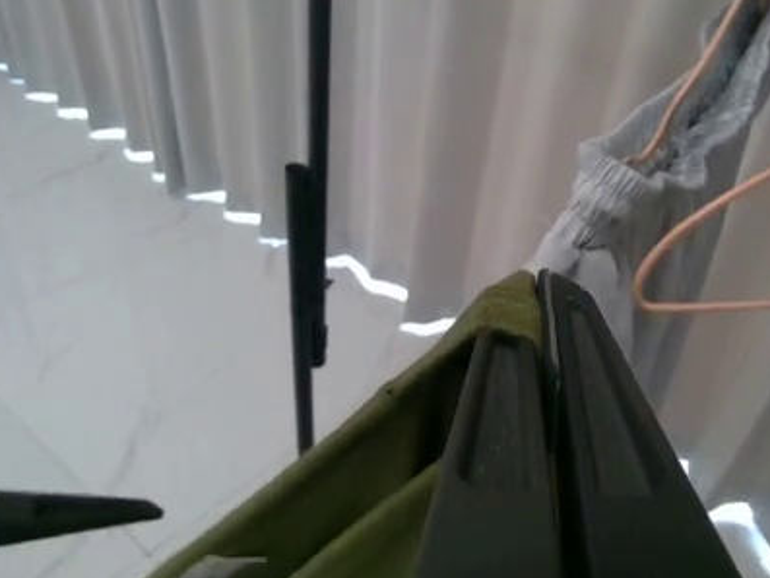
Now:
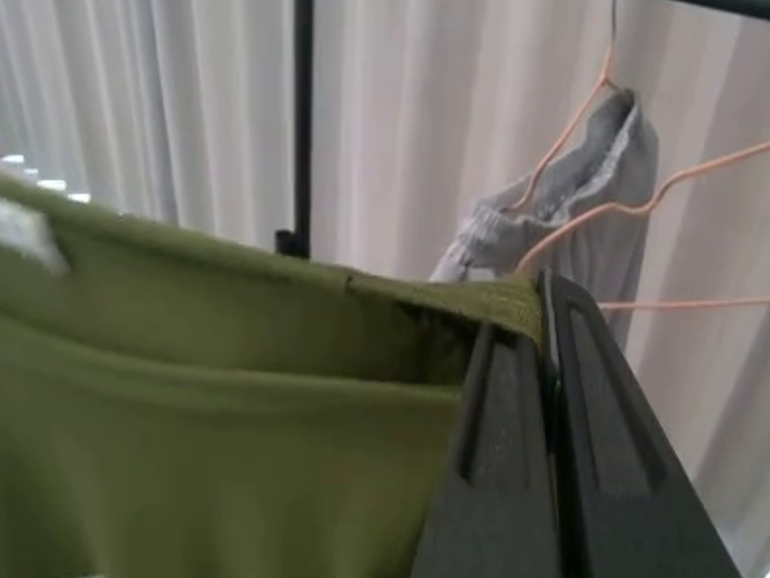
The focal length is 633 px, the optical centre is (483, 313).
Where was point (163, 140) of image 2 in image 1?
[160, 50]
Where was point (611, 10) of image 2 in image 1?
out of view
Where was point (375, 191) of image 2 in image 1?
[396, 113]
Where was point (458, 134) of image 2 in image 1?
[494, 49]
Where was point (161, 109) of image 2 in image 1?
[156, 14]
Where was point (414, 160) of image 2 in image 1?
[441, 78]
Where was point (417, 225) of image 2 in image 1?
[444, 154]
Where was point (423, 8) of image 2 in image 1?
out of view
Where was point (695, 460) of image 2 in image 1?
[743, 424]
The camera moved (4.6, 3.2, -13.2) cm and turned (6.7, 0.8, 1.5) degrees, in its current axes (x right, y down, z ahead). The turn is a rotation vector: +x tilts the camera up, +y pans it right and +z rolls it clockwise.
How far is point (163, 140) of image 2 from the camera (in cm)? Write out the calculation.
Match in image 1: (160, 50)
Lens distortion: small
With the camera's turn undone = (160, 50) rotated by (-6.7, -0.8, -1.5) degrees = (156, 140)
Disparity in x = 156 − 163 = -7 px, too small to triangulate
Depth ≈ 183.2 cm
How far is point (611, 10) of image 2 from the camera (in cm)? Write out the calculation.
Match in image 1: out of view, so can't triangulate
Depth ≈ 108.9 cm
